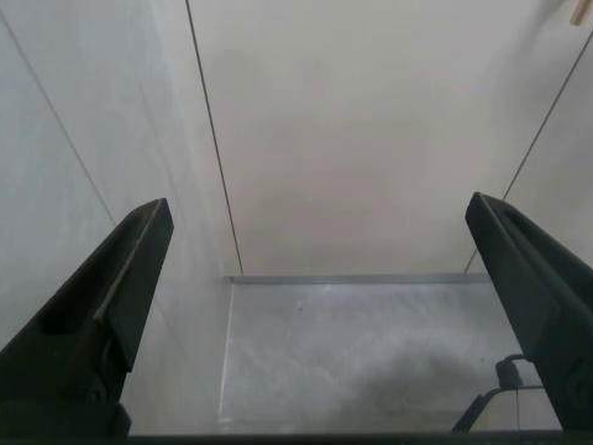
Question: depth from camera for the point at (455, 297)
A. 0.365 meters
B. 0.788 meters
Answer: B.

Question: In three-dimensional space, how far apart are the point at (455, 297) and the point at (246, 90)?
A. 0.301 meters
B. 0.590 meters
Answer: B.

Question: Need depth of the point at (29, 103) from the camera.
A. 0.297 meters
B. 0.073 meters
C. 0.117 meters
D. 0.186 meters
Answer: D.

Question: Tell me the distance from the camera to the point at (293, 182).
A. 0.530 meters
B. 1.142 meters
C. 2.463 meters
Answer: A.

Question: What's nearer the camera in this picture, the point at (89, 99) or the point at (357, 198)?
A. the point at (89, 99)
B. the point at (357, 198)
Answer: A.

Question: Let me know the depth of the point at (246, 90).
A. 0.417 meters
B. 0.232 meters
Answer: A.

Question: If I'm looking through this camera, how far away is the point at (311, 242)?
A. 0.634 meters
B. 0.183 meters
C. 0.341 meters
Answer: A.

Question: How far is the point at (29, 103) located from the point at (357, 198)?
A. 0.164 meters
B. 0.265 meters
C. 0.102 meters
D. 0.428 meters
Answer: D.

